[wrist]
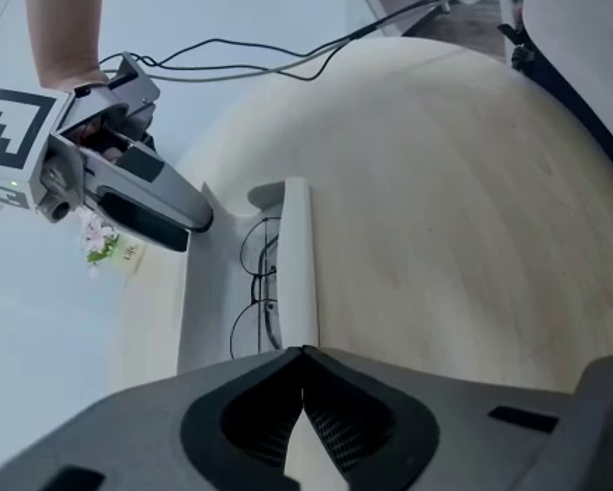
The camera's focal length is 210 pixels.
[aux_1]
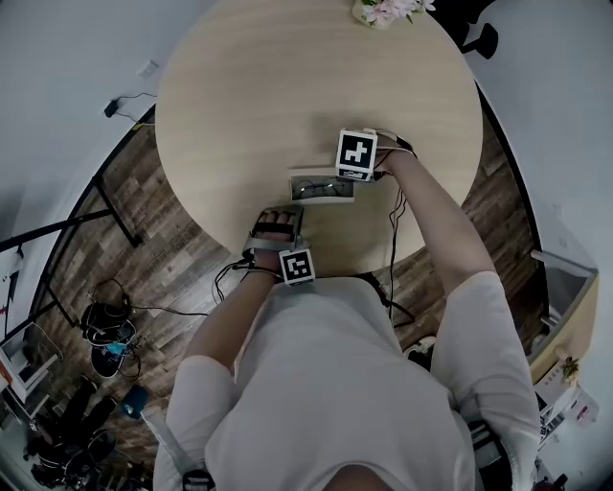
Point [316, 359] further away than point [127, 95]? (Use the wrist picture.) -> no
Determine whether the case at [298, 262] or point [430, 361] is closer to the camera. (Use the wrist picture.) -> point [430, 361]
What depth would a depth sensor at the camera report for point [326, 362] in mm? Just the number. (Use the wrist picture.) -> 88
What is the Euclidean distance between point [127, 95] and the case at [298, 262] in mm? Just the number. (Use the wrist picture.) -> 188
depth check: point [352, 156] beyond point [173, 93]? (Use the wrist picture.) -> no
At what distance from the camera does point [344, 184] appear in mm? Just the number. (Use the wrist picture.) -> 156
